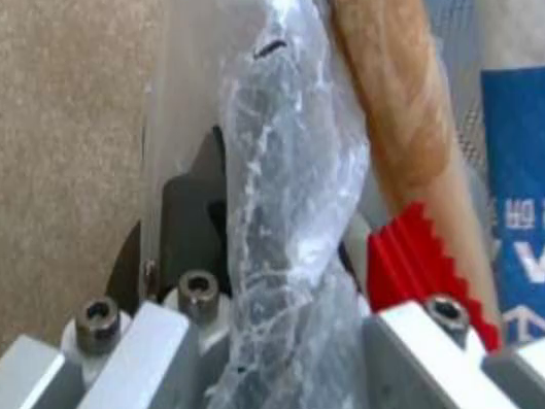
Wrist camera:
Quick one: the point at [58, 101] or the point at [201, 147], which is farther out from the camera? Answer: The point at [58, 101].
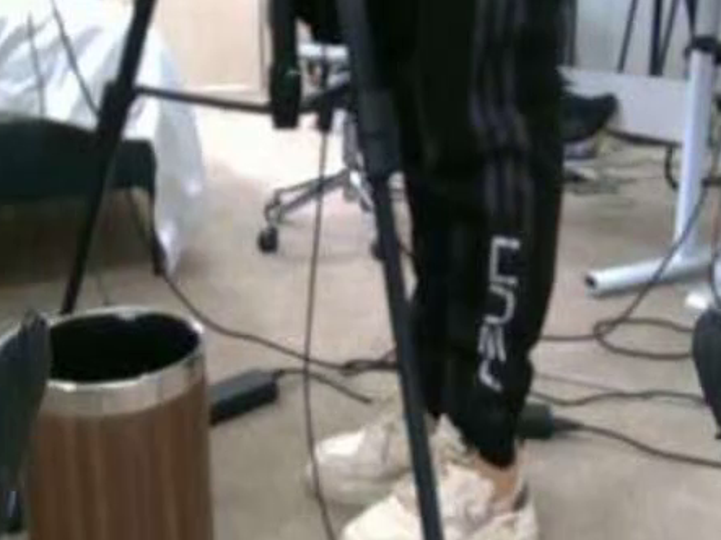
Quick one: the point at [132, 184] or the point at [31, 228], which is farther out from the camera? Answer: The point at [31, 228].
